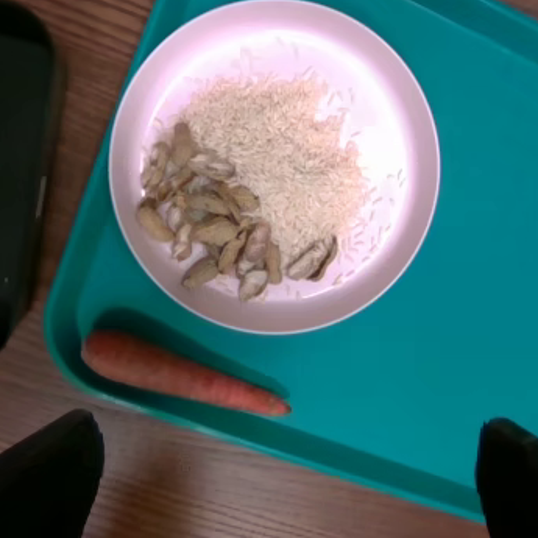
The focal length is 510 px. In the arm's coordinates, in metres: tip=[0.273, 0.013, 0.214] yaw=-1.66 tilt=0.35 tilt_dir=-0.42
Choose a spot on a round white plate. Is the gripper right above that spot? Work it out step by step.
Round white plate: pixel (284, 38)
Spot straight below the gripper: (247, 270)
Gap right in the picture ≈ 0.020 m
Gap up in the picture ≈ 0.132 m
Picture right, in the arm's axes = (cos(yaw), sin(yaw)) = (cos(-1.66), sin(-1.66)) = (-0.089, -0.996)
Picture up, in the arm's axes = (-sin(yaw), cos(yaw)) = (0.996, -0.089)
Move = gap right · picture right + gap up · picture up = 0.020 · (-0.089, -0.996) + 0.132 · (0.996, -0.089) = (0.130, -0.032) m
Goal = tip + move = (0.273, 0.013) + (0.130, -0.032) = (0.403, -0.019) m
Distance to move = √(0.130² + (-0.032)²) = 0.134 m
Lined up (within 0.02 m)? 0.134 ≥ 0.02, so no
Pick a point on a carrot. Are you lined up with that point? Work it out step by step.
Carrot: pixel (125, 359)
Spot straight below the gripper: (247, 270)
Gap right in the picture ≈ -0.069 m
Gap up in the picture ≈ -0.049 m
Picture right, in the arm's axes = (cos(yaw), sin(yaw)) = (cos(-1.66), sin(-1.66)) = (-0.089, -0.996)
Picture up, in the arm's axes = (-sin(yaw), cos(yaw)) = (0.996, -0.089)
Move = gap right · picture right + gap up · picture up = -0.069 · (-0.089, -0.996) + (-0.049) · (0.996, -0.089) = (-0.043, 0.073) m
Goal = tip + move = (0.273, 0.013) + (-0.043, 0.073) = (0.230, 0.086) m
Distance to move = √((-0.043)² + 0.073²) = 0.085 m
Lined up (within 0.02 m)? 0.085 ≥ 0.02, so no
